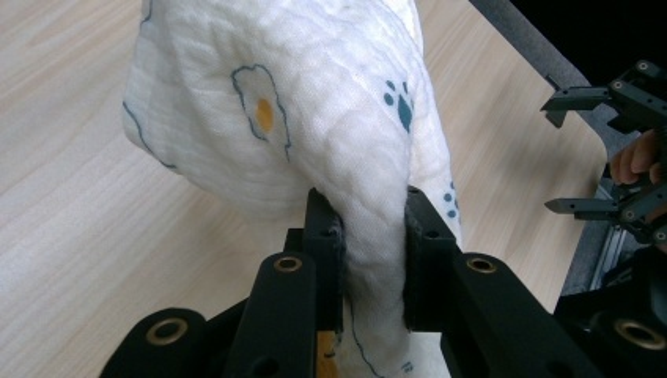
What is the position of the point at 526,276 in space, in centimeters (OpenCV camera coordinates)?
(16.8, 7.6, 29.7)

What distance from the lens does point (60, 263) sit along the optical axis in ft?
0.605

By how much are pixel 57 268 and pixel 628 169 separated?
1.366ft

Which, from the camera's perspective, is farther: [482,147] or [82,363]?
[482,147]

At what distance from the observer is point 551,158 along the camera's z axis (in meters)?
0.340

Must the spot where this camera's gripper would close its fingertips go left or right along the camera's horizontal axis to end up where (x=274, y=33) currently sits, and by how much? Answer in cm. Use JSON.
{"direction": "left", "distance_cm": 2.4}

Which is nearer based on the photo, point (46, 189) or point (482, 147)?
point (46, 189)

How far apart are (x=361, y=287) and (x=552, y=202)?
0.750 feet

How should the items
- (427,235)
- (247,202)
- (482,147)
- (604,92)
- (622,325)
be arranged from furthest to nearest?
(482,147) > (604,92) > (247,202) > (427,235) > (622,325)

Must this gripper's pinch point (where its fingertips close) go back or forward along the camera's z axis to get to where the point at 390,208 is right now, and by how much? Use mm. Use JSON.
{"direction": "back", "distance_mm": 30}

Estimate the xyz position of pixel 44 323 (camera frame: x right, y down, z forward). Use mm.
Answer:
(-151, 70, 177)

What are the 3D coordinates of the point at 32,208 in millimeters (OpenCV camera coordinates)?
(-164, 11, 185)

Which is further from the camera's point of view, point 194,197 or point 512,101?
point 512,101

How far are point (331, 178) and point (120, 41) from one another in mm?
215

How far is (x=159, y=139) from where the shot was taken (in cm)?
12.0

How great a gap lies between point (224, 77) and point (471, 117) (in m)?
0.272

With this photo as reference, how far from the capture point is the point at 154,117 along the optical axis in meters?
0.117

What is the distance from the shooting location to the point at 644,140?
278mm

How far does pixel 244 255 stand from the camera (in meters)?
0.219

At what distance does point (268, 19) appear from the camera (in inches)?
3.28

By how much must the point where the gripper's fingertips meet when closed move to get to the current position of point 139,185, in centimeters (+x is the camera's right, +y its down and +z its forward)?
(-12.7, -1.0, 9.2)

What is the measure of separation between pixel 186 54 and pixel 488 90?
0.308m

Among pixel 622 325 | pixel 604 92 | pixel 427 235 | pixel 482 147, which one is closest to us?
pixel 622 325

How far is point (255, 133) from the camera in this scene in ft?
0.331

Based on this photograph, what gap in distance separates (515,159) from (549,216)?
0.208ft

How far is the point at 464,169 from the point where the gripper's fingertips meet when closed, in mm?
214

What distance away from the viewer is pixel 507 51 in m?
0.349
